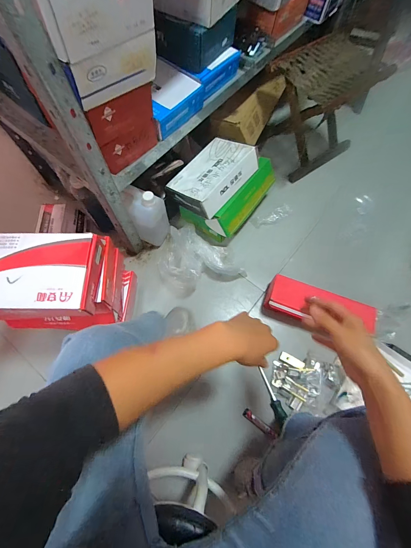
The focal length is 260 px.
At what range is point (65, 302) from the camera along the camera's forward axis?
464 millimetres

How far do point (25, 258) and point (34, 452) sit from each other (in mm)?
396

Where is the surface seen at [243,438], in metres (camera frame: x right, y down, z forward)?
(0.101, 0.432, 0.675)

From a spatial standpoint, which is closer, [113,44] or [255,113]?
[113,44]

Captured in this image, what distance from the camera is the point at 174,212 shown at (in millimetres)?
887

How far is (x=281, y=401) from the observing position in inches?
27.51

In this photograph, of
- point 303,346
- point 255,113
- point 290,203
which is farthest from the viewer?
point 290,203

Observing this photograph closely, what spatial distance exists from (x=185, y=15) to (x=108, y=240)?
504 millimetres

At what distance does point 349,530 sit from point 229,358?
23.3cm

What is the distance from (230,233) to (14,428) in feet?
2.26

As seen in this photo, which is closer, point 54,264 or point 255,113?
point 54,264

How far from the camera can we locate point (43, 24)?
1.035 feet

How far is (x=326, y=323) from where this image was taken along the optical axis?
362mm

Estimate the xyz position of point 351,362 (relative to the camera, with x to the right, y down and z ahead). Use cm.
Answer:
(18.6, 11.3, 32.9)

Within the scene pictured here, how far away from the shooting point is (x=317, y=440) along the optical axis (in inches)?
14.52

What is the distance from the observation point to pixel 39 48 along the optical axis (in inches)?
12.94

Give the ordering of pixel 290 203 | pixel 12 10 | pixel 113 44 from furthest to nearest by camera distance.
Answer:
pixel 290 203, pixel 113 44, pixel 12 10

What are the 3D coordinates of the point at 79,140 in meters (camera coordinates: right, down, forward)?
(-0.220, -0.233, 0.449)

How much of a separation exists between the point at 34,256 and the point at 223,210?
482mm

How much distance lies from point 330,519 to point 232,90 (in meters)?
0.93

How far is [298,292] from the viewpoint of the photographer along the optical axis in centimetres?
71.7

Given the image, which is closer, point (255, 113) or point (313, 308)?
point (313, 308)

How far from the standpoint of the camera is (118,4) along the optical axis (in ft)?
1.14
